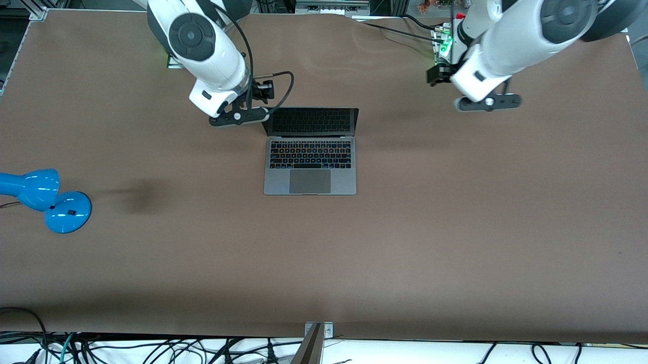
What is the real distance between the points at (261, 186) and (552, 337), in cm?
98.2
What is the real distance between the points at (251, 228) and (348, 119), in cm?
50.0
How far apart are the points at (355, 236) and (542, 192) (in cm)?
64.2
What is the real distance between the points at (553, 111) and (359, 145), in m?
0.718
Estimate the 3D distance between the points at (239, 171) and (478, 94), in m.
0.790
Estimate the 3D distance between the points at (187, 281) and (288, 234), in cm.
33.4
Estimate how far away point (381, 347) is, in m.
0.954
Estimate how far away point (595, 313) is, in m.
0.979
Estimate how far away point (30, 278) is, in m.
1.008
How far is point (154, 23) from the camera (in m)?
0.525
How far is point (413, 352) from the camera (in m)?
0.951
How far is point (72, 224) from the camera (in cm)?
104.2
